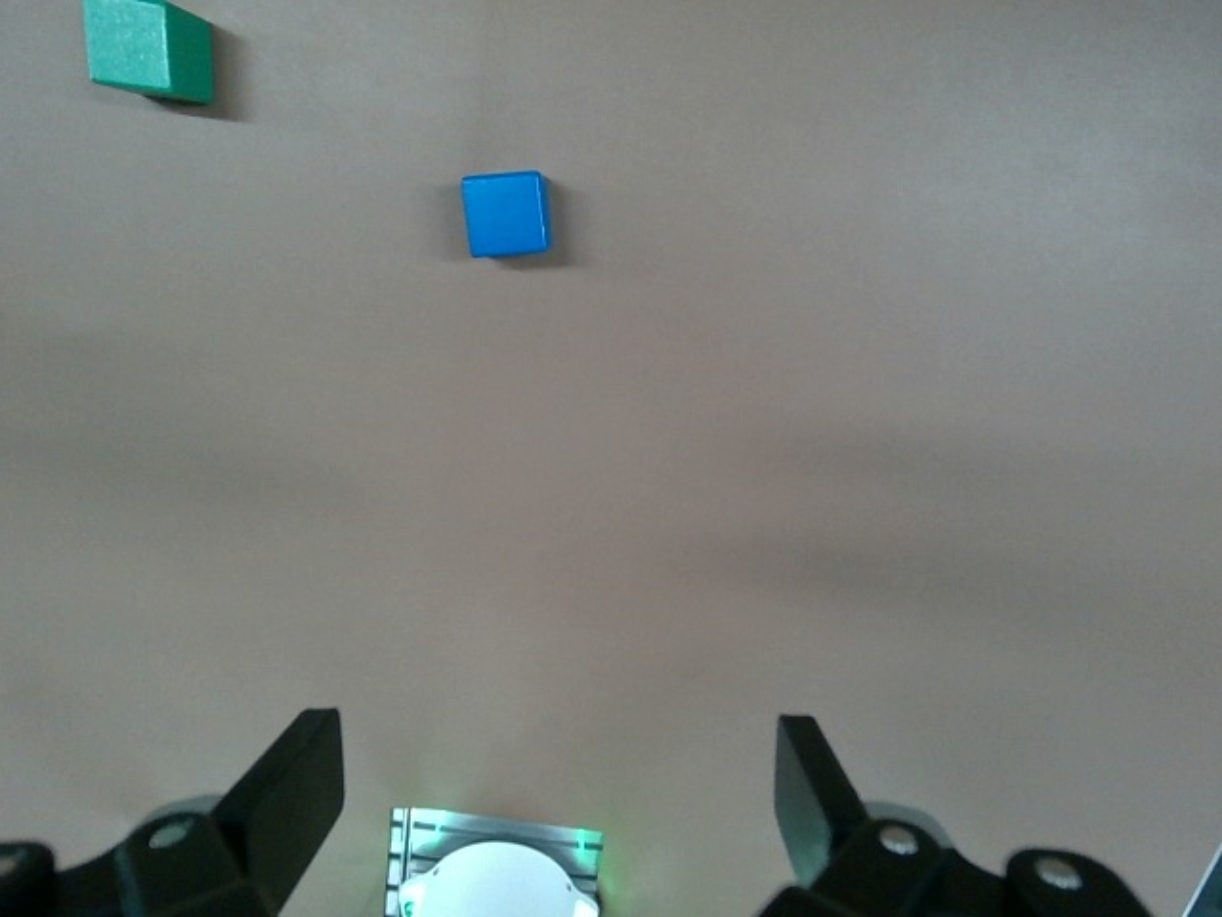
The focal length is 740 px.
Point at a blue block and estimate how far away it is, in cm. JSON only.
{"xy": [506, 205], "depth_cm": 46.8}
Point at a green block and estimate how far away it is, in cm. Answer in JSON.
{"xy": [146, 46], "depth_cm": 43.9}
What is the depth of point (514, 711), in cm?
64.1
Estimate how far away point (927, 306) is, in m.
0.535
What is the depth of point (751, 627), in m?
0.617
